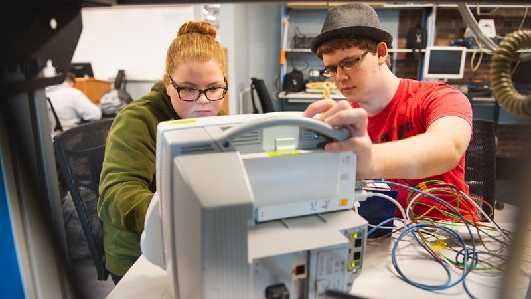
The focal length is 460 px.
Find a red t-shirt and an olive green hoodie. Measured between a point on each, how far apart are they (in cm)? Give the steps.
Red t-shirt: at (417, 121), depth ≈ 139.9 cm
Olive green hoodie: at (131, 175), depth ≈ 114.8 cm
Difference across the image ≈ 81.3 cm
Depth difference = 139.9 − 114.8 = 25.1 cm
Distance = √(difference across the image² + depth difference²) = √(81.3² + 25.1²) = 85.1 cm
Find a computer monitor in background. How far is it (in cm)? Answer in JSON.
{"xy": [444, 62], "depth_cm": 352.1}
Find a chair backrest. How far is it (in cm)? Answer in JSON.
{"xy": [85, 180], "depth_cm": 140.8}
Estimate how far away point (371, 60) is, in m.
1.405
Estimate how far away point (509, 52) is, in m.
0.705
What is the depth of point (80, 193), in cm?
136.5
